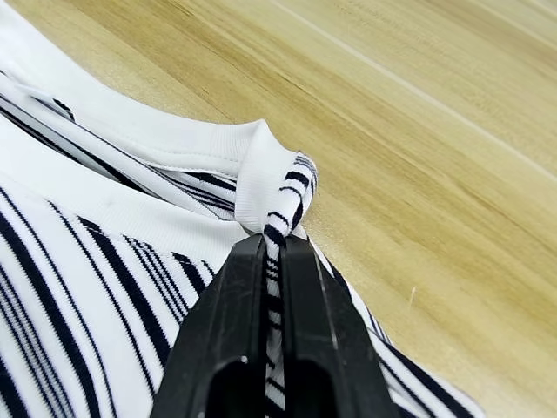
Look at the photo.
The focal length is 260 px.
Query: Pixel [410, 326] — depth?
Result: 10cm
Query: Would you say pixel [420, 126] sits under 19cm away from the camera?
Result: yes
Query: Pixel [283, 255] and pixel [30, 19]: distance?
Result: 22cm
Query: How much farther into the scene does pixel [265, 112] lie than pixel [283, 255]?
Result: 6cm
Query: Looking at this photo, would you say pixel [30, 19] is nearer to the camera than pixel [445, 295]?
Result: no
